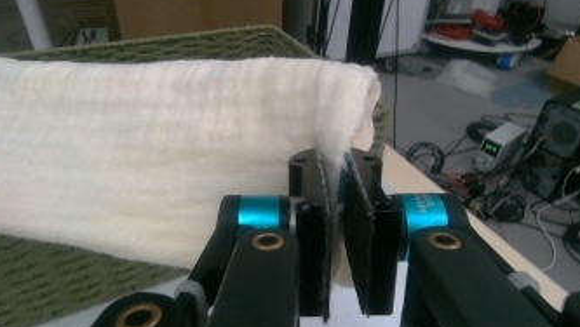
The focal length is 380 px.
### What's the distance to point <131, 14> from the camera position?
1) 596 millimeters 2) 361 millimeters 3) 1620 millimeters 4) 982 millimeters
3

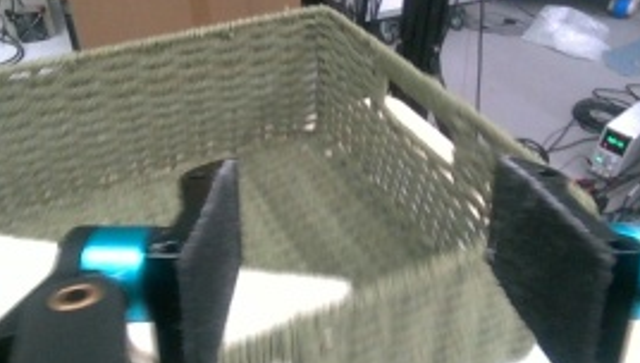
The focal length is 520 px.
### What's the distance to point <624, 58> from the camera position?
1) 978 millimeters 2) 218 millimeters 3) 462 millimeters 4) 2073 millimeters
4

